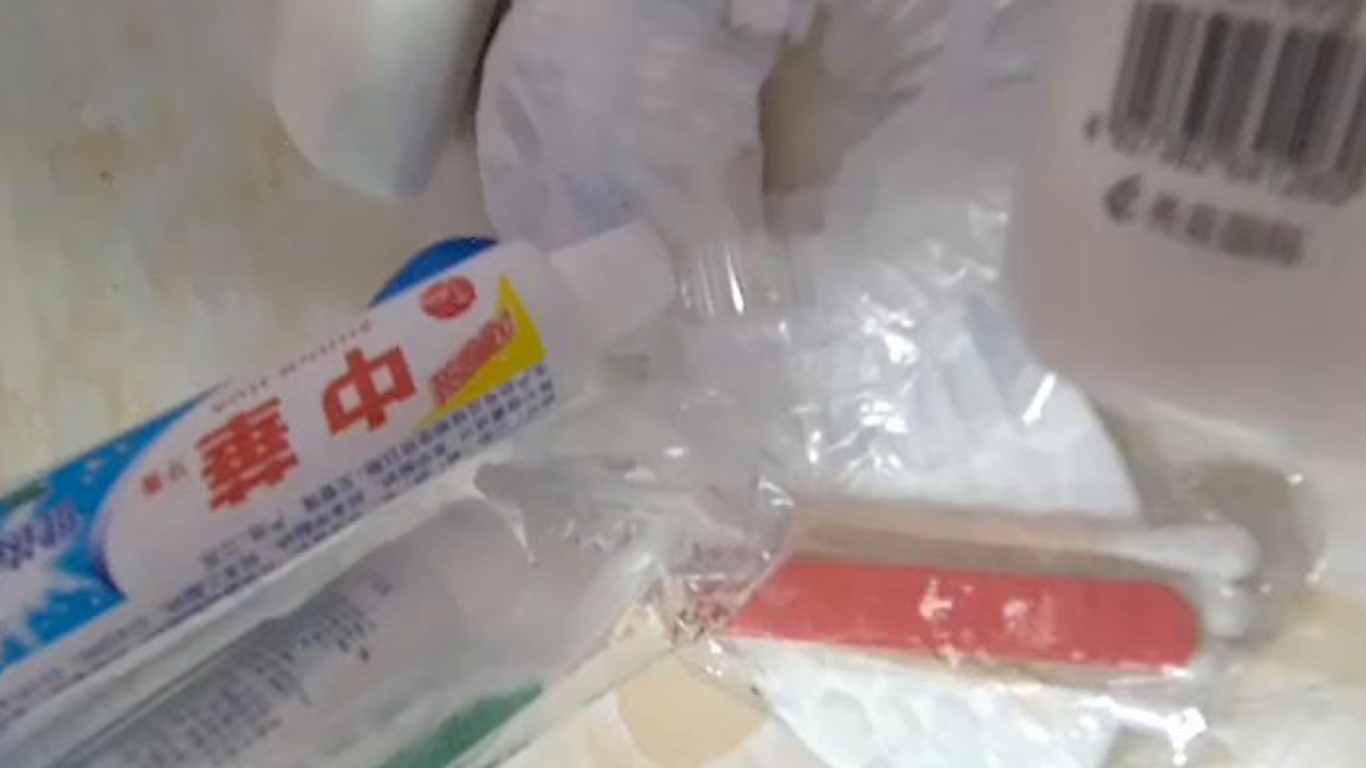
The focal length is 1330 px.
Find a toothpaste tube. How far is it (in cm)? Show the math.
Position in the image: (176, 502)
Endpoints: (182, 408), (277, 574)
Apparent size = √((277 - 182)² + (574 - 408)²) = 191 px
Real size ≈ 1.7 cm
Distance from the camera = focal length × real size / apparent size = 1330 × 1.7 / 191 = 11.8 cm
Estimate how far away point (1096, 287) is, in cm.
10.7
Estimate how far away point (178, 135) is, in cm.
29.0
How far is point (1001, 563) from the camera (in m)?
0.138
